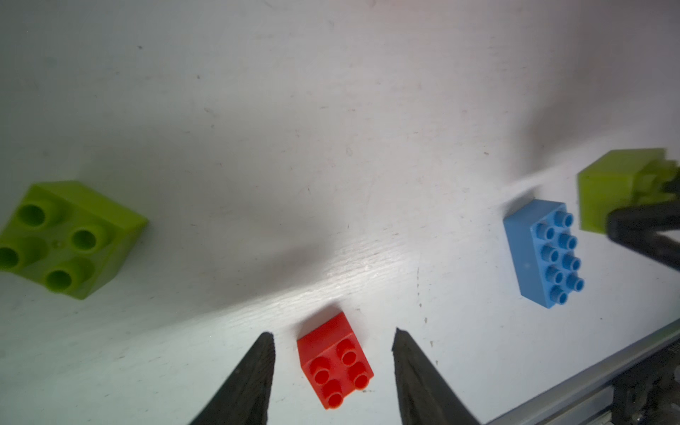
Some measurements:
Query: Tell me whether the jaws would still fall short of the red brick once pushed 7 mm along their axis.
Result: Yes
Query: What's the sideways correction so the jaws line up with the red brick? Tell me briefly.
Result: The off-center distance of the red brick from the gripper centerline is 1 mm left.
